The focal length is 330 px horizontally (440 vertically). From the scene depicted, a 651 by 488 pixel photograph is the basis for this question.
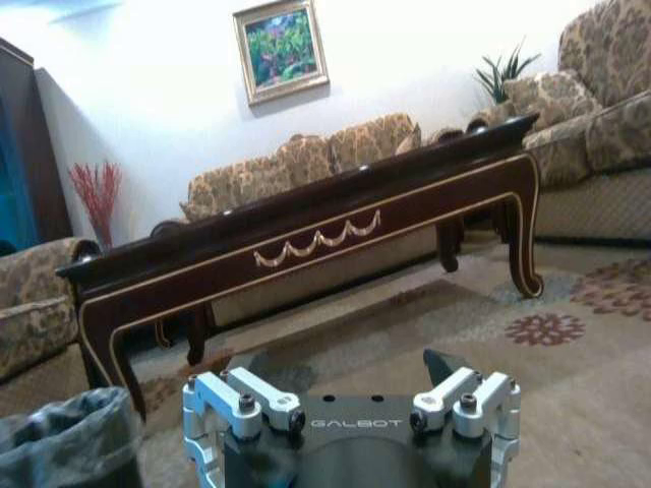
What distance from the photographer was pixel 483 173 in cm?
118.6

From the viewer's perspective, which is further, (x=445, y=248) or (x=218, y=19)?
(x=218, y=19)

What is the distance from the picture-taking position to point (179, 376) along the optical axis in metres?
1.661

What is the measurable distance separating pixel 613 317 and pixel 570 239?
816 mm

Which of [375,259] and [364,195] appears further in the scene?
[375,259]

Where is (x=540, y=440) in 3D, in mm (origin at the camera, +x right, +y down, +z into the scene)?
(407, 276, 626)

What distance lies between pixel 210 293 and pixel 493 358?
2.953ft

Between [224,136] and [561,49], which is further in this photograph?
[224,136]

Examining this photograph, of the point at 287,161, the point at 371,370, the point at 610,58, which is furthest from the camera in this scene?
the point at 287,161

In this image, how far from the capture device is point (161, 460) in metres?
0.985

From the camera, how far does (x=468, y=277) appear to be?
1.714 meters

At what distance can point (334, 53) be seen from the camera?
10.292 feet

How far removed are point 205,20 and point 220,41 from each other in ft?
0.612

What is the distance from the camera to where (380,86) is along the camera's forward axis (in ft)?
10.425

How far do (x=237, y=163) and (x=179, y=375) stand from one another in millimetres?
1586

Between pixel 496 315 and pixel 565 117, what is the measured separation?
3.817 ft

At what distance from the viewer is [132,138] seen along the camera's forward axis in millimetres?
3009

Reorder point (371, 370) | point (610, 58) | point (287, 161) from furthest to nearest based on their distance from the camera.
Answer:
point (287, 161) → point (610, 58) → point (371, 370)

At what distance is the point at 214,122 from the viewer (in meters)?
3.062

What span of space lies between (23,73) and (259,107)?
1950 mm

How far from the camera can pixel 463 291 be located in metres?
1.513

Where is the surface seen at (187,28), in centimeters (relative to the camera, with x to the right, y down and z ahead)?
(-129.3, -151.8, 302.0)

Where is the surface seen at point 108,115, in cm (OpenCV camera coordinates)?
(-200.5, -91.3, 298.9)
